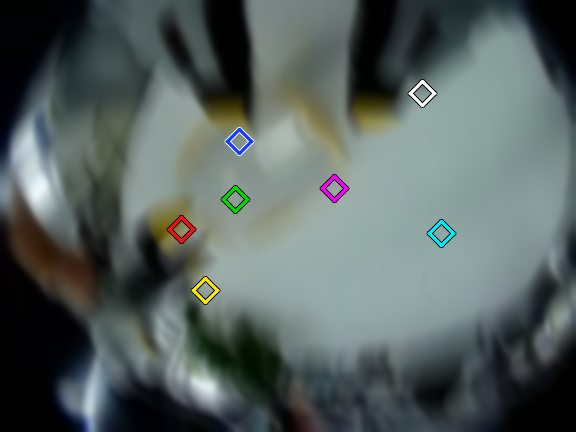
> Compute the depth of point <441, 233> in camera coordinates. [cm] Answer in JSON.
{"value_cm": 21.7}
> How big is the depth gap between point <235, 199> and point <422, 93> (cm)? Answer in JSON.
{"value_cm": 14.4}
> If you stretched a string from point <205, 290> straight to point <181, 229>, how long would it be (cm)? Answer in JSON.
{"value_cm": 46.3}
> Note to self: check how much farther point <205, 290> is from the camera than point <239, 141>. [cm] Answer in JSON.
{"value_cm": 31.3}
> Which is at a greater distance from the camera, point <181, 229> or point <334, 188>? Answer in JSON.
{"value": "point <334, 188>"}
